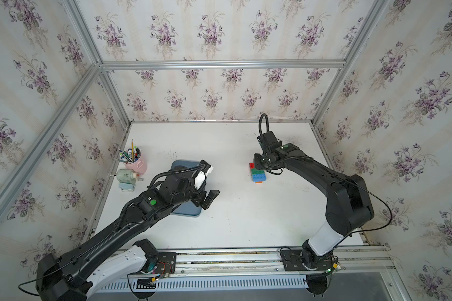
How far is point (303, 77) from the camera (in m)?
1.069
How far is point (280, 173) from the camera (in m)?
0.724
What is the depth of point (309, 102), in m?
1.187
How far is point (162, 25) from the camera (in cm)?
86.4
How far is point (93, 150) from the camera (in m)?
0.948
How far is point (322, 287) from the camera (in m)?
0.702
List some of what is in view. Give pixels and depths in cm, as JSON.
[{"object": "aluminium base rail", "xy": [244, 270], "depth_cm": 74.0}]
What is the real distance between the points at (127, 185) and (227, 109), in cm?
69.7
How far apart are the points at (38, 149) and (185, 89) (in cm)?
70.6
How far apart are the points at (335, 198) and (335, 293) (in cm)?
48.9
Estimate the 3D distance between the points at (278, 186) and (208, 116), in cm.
59.0
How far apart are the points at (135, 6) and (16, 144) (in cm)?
65.2
